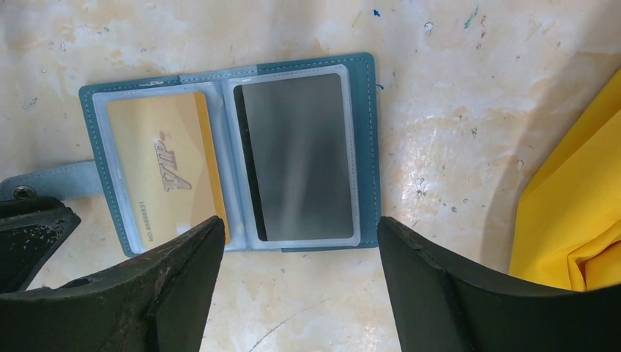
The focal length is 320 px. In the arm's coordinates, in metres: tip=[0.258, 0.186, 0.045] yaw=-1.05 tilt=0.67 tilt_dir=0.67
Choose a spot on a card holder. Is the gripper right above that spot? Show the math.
Card holder: pixel (279, 119)
Where the gripper would land: (307, 207)
Gap right in the image ~ -0.015 m
Gap up in the image ~ 0.047 m
Image right, in the arm's axes = (cos(yaw), sin(yaw)) = (cos(-1.05), sin(-1.05)) = (0.498, -0.867)
Image up, in the arm's axes = (-sin(yaw), cos(yaw)) = (0.867, 0.498)
Move = gap right * image right + gap up * image up = -0.015 * (0.498, -0.867) + 0.047 * (0.867, 0.498) = (0.033, 0.036) m
Target = tip + move = (0.258, 0.186) + (0.033, 0.036) = (0.291, 0.222) m
Length of the move = sqrt(0.033**2 + 0.036**2) = 0.049 m
Lined up (within 0.02 m)? 0.049 >= 0.02, so no
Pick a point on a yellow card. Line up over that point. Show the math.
Yellow card: pixel (160, 124)
Where the gripper would land: (307, 207)
Gap right in the image ~ -0.078 m
Gap up in the image ~ 0.043 m
Image right, in the arm's axes = (cos(yaw), sin(yaw)) = (cos(-1.05), sin(-1.05)) = (0.498, -0.867)
Image up, in the arm's axes = (-sin(yaw), cos(yaw)) = (0.867, 0.498)
Move = gap right * image right + gap up * image up = -0.078 * (0.498, -0.867) + 0.043 * (0.867, 0.498) = (-0.002, 0.089) m
Target = tip + move = (0.258, 0.186) + (-0.002, 0.089) = (0.256, 0.275) m
Length of the move = sqrt((-0.002)**2 + 0.089**2) = 0.089 m
Already lined up (within 0.02 m)? 0.089 >= 0.02, so no
